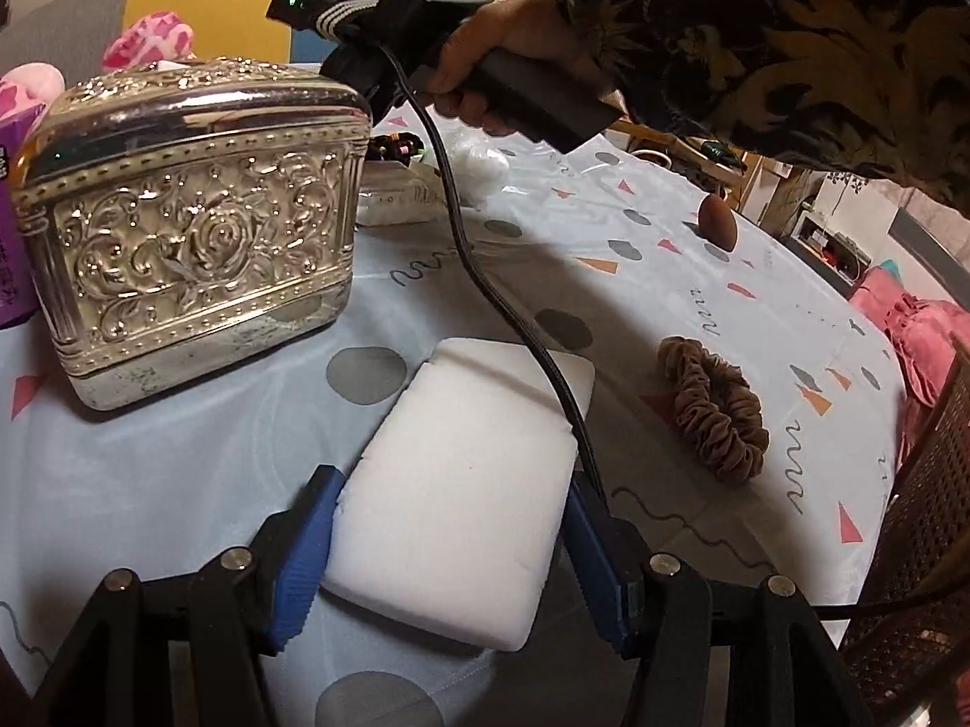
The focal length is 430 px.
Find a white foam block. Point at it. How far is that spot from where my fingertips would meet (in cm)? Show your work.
Where the fingertips would meet: at (448, 476), depth ≈ 13.1 cm
White foam block: at (447, 521), depth ≈ 10.0 cm
Ahead = object depth - fingertip depth = 10.0 - 13.1 = -3.1 cm
Right of the fingertips ≈ 0.0 cm
Down from the fingertips ≈ 0.4 cm
Distance = √(ahead² + right² + down²) = √((-3.1)² + 0.0² + 0.4²) = 3.1 cm
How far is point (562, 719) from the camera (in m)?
0.077
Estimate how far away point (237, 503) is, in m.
0.109
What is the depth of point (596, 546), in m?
0.082
